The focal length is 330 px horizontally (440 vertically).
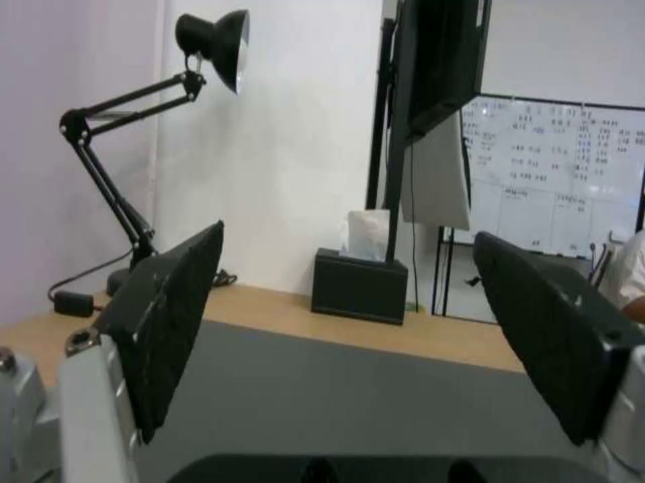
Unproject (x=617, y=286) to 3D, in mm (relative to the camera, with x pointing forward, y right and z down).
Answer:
(1795, 1633, 189)

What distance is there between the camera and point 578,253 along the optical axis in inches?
109.70

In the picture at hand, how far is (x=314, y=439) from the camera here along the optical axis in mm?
331

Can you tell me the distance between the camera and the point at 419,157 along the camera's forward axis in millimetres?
1886

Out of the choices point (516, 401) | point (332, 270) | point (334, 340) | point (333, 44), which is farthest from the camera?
point (333, 44)

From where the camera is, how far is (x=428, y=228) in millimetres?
2910

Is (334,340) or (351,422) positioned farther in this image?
(334,340)

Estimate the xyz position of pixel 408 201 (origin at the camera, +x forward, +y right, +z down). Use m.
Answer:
(2.065, 0.540, -0.191)

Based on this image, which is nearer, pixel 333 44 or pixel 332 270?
pixel 332 270

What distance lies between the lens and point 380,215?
0.708m

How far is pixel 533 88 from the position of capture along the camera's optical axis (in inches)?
106.73

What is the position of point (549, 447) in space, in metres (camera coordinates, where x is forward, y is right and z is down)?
(0.371, 0.260, 0.178)

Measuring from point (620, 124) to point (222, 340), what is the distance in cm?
346.2

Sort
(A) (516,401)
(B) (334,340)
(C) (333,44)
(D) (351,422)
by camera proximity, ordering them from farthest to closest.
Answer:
(C) (333,44)
(B) (334,340)
(A) (516,401)
(D) (351,422)

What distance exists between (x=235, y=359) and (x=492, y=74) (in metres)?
2.989

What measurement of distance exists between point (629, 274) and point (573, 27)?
178.3 cm

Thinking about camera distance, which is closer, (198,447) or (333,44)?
(198,447)

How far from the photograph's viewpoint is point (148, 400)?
3.18 inches

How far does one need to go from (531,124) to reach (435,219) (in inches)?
55.82

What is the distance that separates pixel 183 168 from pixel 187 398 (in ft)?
1.891

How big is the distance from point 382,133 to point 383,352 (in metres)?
1.016

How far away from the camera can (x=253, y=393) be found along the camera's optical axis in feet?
1.276

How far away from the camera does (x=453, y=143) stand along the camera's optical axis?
1.701m
